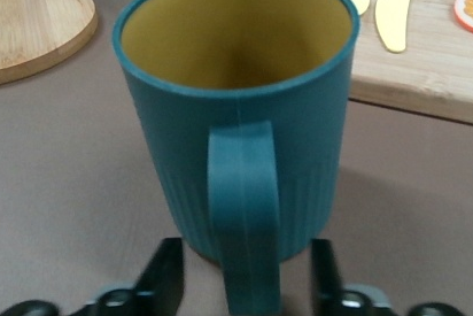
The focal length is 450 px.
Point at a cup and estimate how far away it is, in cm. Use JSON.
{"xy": [235, 106], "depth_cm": 12.0}
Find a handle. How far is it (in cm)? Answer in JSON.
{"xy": [243, 261], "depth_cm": 12.4}
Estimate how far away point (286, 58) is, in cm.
19.4
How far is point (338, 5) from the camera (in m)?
0.160
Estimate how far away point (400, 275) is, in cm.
18.0
